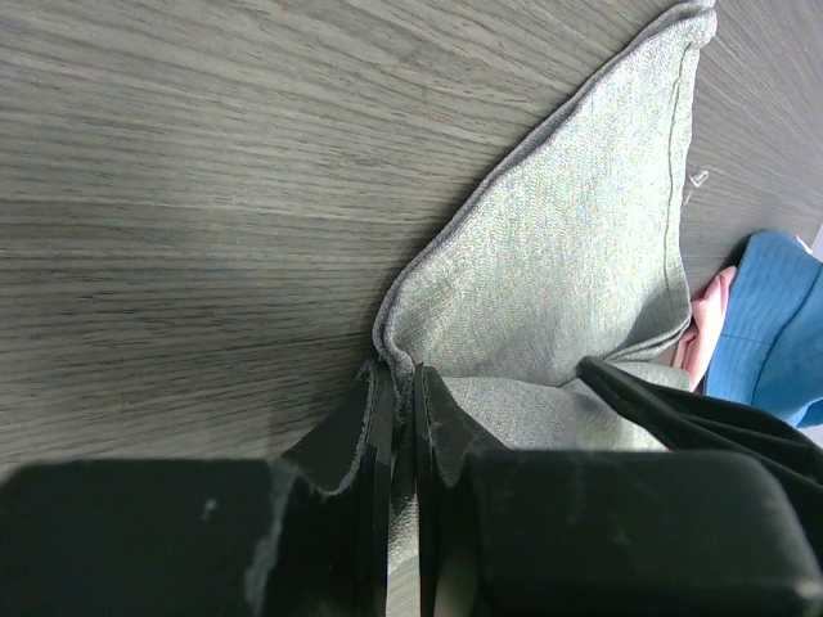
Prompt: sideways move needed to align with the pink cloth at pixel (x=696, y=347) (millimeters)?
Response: It comes to 213 mm to the right.

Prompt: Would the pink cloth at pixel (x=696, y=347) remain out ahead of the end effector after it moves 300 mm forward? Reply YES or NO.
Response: NO

